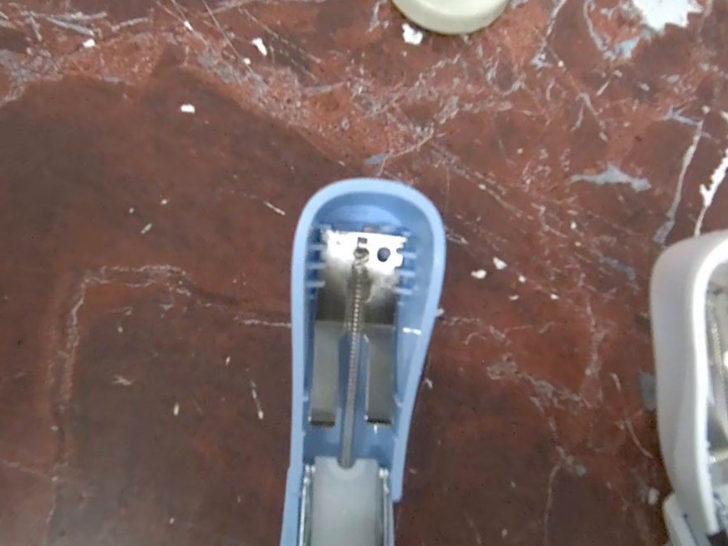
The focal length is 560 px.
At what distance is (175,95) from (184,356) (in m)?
0.06

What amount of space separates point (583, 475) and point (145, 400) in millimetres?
105

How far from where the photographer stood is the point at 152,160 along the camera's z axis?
0.457ft

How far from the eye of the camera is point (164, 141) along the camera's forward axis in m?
0.14

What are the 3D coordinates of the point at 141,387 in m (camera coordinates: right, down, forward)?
(-0.052, 0.025, 0.127)

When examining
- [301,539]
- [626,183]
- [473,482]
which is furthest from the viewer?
[626,183]

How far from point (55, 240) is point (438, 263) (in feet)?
0.30

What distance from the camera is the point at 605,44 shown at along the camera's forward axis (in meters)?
0.17

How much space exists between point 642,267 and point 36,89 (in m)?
0.16

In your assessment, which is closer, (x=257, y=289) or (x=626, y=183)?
(x=257, y=289)

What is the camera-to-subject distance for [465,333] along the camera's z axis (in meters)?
0.14

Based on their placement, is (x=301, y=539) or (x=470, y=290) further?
(x=470, y=290)

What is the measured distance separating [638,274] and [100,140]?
0.14 m

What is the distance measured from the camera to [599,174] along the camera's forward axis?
0.16m

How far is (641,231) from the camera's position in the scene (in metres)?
0.16

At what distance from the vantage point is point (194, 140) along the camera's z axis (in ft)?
0.47

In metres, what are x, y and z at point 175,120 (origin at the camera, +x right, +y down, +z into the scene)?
(-0.049, -0.037, 0.143)

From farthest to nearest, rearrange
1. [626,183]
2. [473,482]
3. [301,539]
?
[626,183] → [473,482] → [301,539]

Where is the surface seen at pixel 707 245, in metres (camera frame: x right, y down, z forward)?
(0.065, -0.005, 0.112)

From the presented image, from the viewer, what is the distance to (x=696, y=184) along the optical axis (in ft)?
0.54

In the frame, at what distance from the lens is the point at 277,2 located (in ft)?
0.51

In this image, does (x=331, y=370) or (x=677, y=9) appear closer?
(x=331, y=370)

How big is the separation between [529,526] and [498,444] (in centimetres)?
1.8
